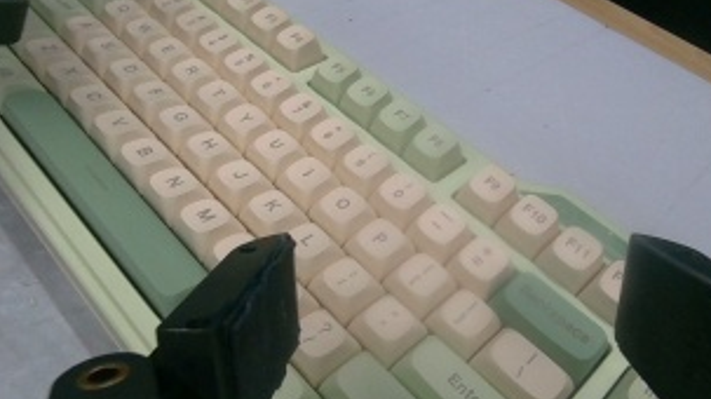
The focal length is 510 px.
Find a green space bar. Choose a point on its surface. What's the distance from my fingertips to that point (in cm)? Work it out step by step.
Where the fingertips would meet: at (457, 283), depth ≈ 11.2 cm
Green space bar: at (163, 271), depth ≈ 15.0 cm
Ahead = object depth - fingertip depth = 15.0 - 11.2 = 3.8 cm
Right of the fingertips ≈ -8.4 cm
Down from the fingertips ≈ -0.1 cm
Straight-line distance = sqrt(ahead^2 + right^2 + down^2) = sqrt(3.8^2 + (-8.4)^2 + (-0.1)^2) = 9.2 cm
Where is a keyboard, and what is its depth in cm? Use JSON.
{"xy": [181, 130], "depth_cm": 18.7}
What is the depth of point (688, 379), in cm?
8.1
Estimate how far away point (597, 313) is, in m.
0.17
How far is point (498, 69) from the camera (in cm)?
31.4
